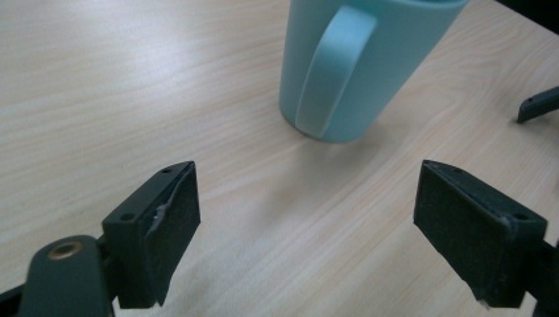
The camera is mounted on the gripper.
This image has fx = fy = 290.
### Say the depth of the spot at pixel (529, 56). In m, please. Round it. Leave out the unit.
0.35

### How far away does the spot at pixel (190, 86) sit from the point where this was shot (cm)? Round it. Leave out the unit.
20

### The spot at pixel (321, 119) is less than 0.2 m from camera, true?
Yes

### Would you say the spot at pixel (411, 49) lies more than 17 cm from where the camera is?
No

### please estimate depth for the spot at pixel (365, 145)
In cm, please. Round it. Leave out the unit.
20

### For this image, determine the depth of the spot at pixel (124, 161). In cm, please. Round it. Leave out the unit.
16

